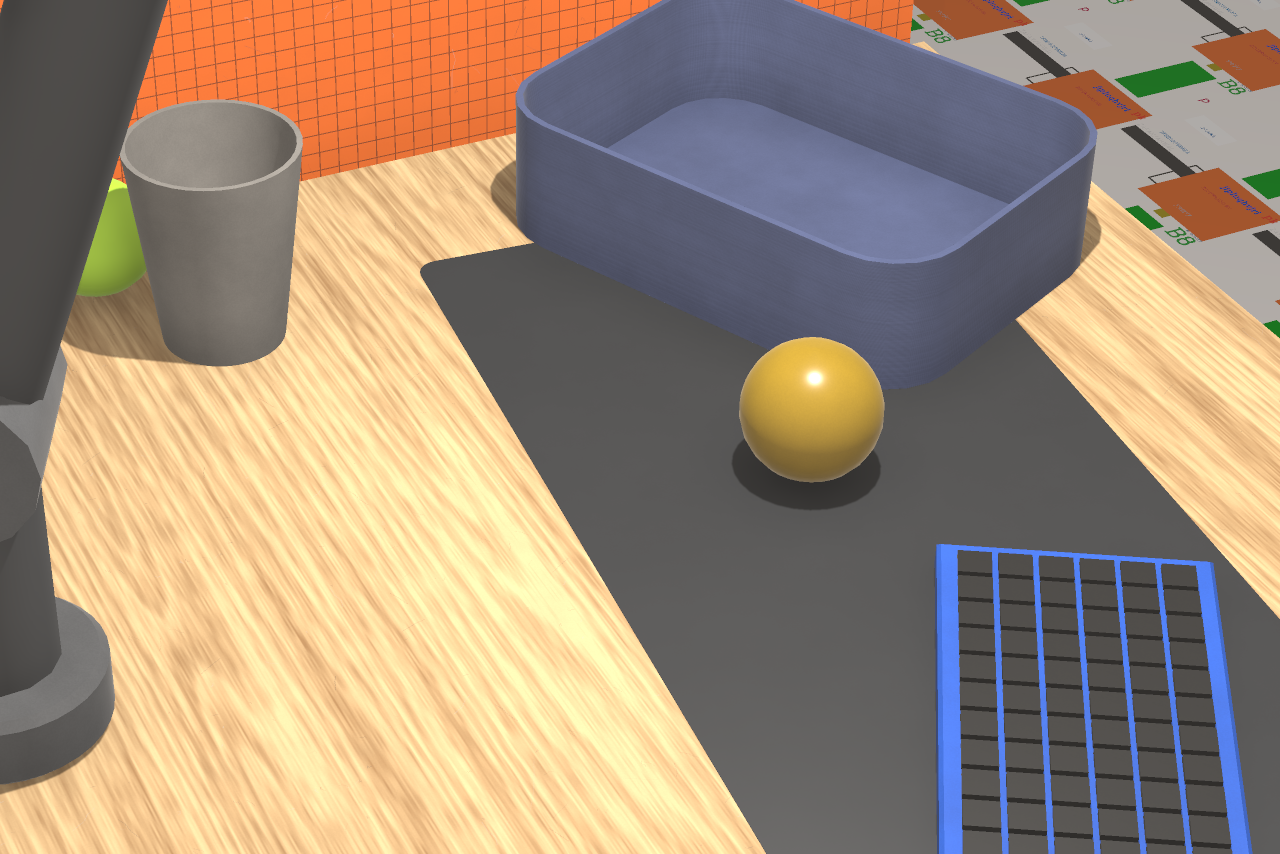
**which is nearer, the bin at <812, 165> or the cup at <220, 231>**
The cup.

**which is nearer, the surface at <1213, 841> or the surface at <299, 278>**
The surface at <1213, 841>.

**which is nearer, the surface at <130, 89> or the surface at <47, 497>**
The surface at <130, 89>.

